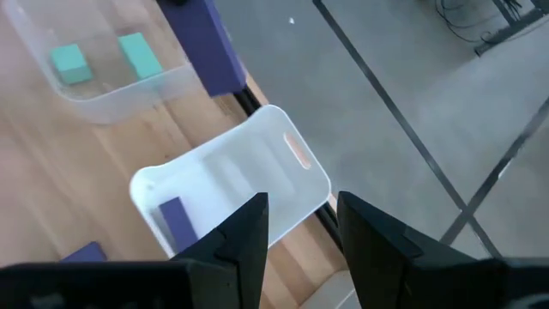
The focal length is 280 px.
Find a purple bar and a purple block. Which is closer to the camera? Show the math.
Purple bar: pixel (193, 18), depth ≈ 15.8 cm
Purple block: pixel (172, 209), depth ≈ 32.5 cm
Compare the depths: 15.8 < 32.5
Answer: purple bar
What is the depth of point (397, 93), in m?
1.81
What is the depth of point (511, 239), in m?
1.83
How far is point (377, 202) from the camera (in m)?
1.51
